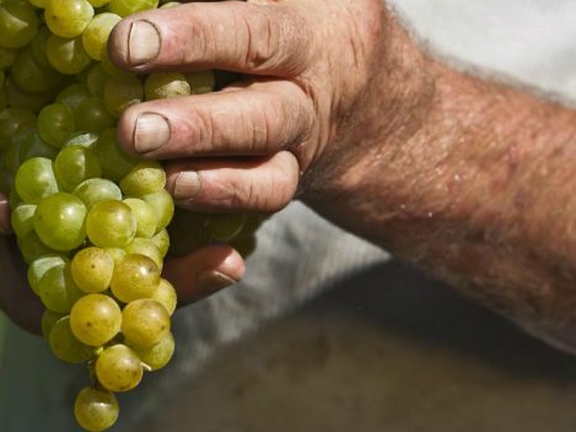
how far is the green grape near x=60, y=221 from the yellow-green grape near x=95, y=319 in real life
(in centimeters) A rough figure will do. 4 centimeters.
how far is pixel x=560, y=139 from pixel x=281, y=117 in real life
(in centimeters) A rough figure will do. 17 centimeters.
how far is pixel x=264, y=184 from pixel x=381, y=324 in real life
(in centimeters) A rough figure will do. 20 centimeters.
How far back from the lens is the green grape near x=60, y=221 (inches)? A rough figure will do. 23 inches.
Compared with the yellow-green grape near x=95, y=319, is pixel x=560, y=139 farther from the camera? Yes.
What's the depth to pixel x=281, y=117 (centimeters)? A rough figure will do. 61 centimeters.
